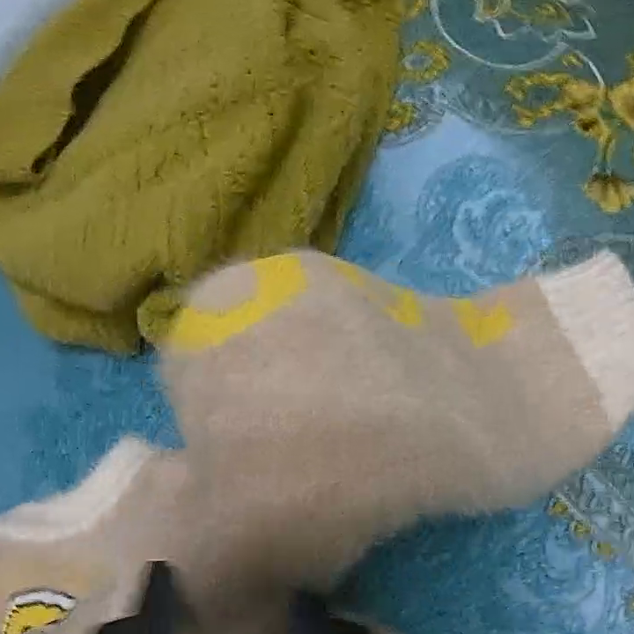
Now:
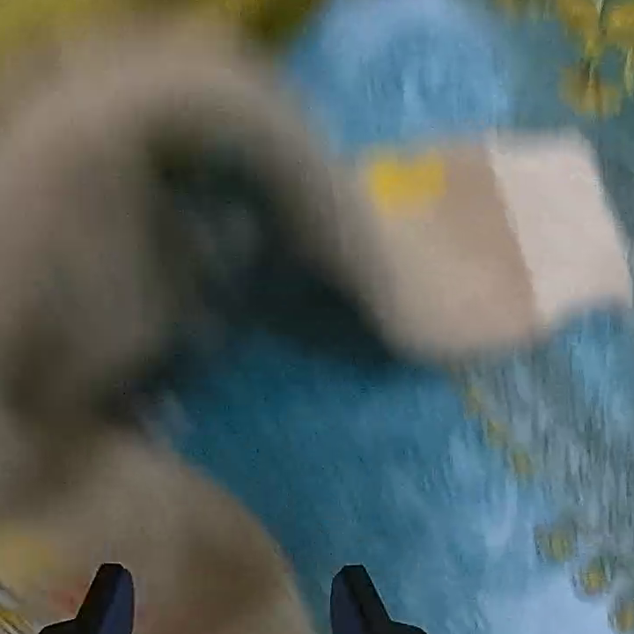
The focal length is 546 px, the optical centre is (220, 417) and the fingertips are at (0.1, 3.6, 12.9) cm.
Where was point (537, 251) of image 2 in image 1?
[598, 371]
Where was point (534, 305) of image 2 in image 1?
[603, 421]
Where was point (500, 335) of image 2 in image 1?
[579, 451]
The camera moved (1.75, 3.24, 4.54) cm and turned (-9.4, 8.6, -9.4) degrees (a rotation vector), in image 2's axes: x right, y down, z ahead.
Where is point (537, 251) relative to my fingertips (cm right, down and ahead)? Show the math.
Same point in image 1: (598, 371)
Lens distortion: too large to triangulate
Depth by eye ≈ 19.8 cm
Right of the camera ≈ 13.6 cm
Down from the camera ≈ -7.2 cm
Offset = (right, down, depth) - fingertips = (13.6, -7.2, 19.8) - (0.1, 3.6, 12.9) = (13.5, -10.8, 6.9) cm
Between the fingers? no
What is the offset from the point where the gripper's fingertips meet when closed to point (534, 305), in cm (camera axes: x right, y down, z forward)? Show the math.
Same point in image 1: (603, 421)
Lens distortion: too large to triangulate
Depth by eye ≈ 19.7 cm
Right of the camera ≈ 13.1 cm
Down from the camera ≈ -4.7 cm
Offset = (right, down, depth) - fingertips = (13.1, -4.7, 19.7) - (0.1, 3.6, 12.9) = (13.0, -8.3, 6.8) cm
Between the fingers? no
